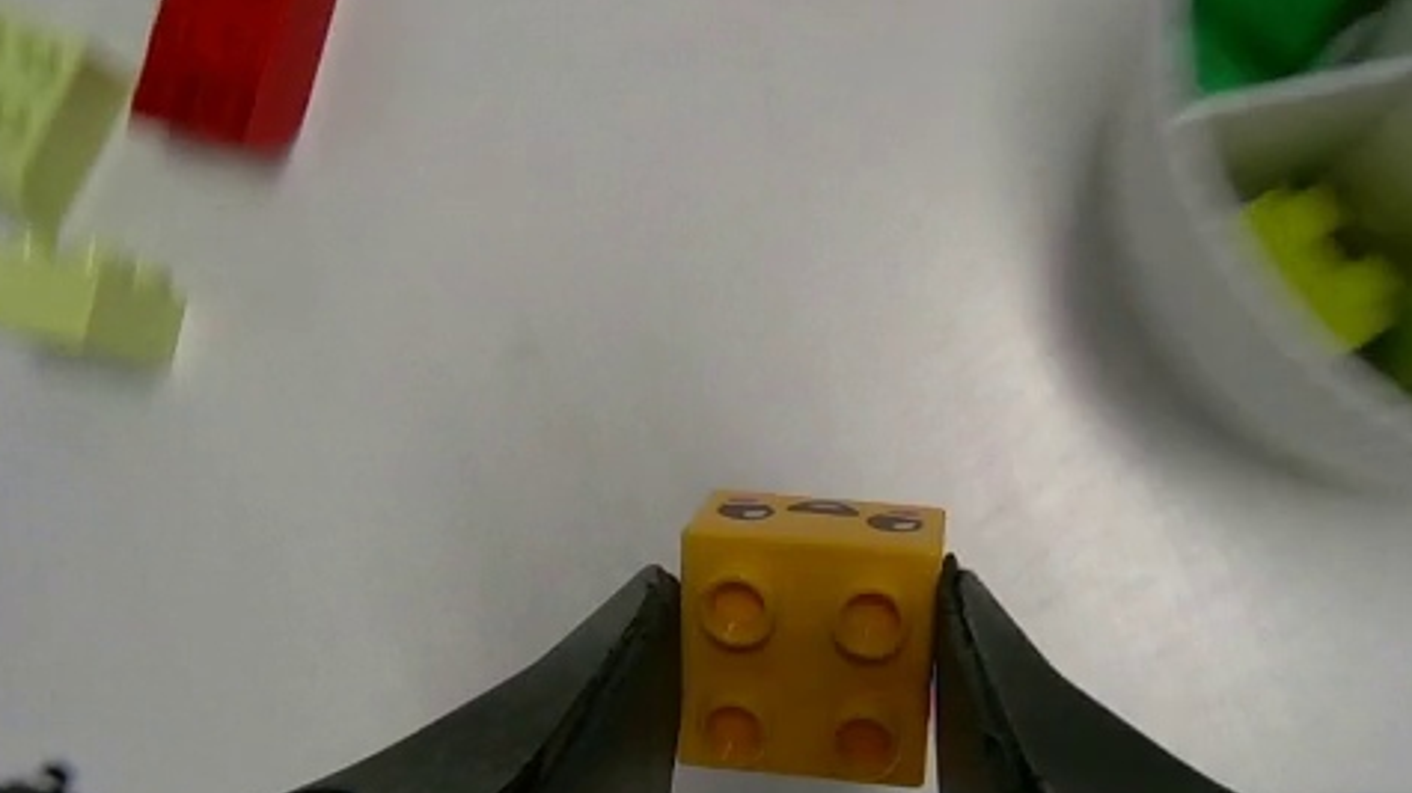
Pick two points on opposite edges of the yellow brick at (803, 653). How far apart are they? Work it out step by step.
Actual span: about 3.5 cm
Edges: (794, 774), (816, 499)
Span in the image = sqrt((816 - 794)^2 + (774 - 499)^2) = 276 px
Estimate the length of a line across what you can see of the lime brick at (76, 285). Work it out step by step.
Actual span: about 2.5 cm
Edges: (60, 351), (87, 245)
Span in the image = sqrt((87 - 60)^2 + (351 - 245)^2) = 109 px
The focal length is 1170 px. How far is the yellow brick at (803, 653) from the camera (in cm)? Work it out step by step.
Depth = focal length * actual span / span in the image = 1170 * 3.5 / 276 = 14.8 cm
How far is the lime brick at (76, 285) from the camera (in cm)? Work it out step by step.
Depth = focal length * actual span / span in the image = 1170 * 2.5 / 109 = 26.8 cm
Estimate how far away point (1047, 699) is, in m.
0.100
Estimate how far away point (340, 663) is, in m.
0.282
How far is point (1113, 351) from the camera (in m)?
0.278
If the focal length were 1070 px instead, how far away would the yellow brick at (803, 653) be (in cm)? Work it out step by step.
Depth = focal length * actual span / span in the image = 1070 * 3.5 / 276 = 13.6 cm
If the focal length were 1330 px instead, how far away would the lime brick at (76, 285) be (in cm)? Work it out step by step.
Depth = focal length * actual span / span in the image = 1330 * 2.5 / 109 = 30.5 cm
